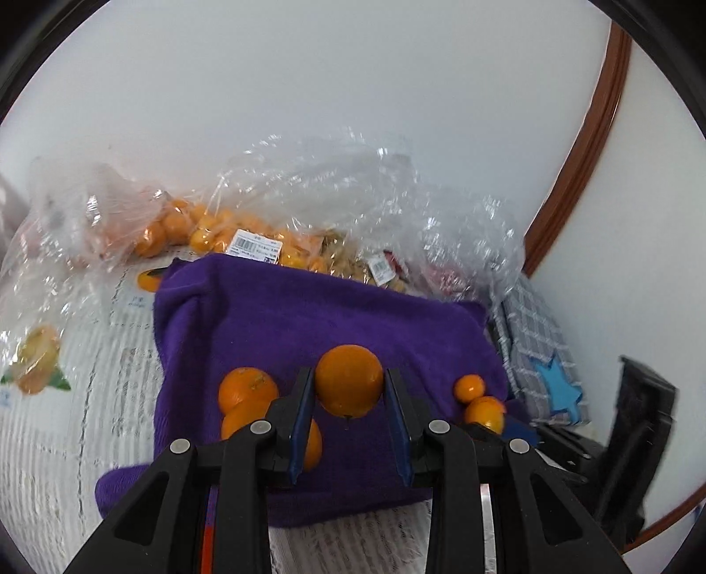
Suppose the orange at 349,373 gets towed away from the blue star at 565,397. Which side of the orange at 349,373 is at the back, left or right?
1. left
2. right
2.
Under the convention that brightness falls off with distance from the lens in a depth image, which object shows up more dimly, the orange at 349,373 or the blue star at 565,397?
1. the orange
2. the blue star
2.
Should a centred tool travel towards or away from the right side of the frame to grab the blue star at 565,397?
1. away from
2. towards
2.
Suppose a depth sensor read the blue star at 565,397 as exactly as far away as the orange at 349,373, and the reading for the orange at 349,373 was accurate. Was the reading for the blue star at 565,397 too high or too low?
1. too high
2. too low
2.
